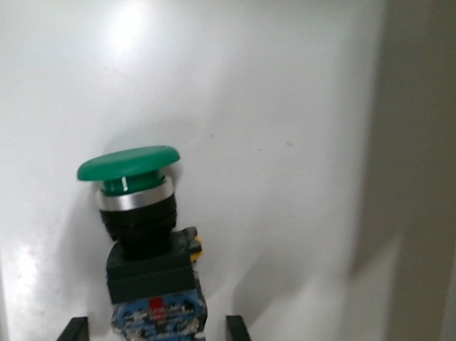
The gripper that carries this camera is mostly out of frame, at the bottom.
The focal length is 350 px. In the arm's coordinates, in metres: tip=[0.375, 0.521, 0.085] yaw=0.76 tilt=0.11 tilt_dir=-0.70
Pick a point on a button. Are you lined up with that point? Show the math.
Button: at (146, 249)
Spot straight below the gripper: (157, 327)
Offset right in the picture ≈ -0.001 m
Offset up in the picture ≈ 0.051 m
Picture right, in the arm's axes = (cos(yaw), sin(yaw)) = (cos(0.76), sin(0.76)) = (0.725, 0.689)
Picture up, in the arm's axes = (-sin(yaw), cos(yaw)) = (-0.689, 0.725)
Move = offset right · picture right + offset up · picture up = -0.001 · (0.725, 0.689) + 0.051 · (-0.689, 0.725) = (-0.036, 0.036) m
Goal = tip + move = (0.375, 0.521) + (-0.036, 0.036) = (0.339, 0.557) m
Distance to move = √((-0.036)² + 0.036²) = 0.051 m
Lined up (within 0.02 m)? 0.051 ≥ 0.02, so no
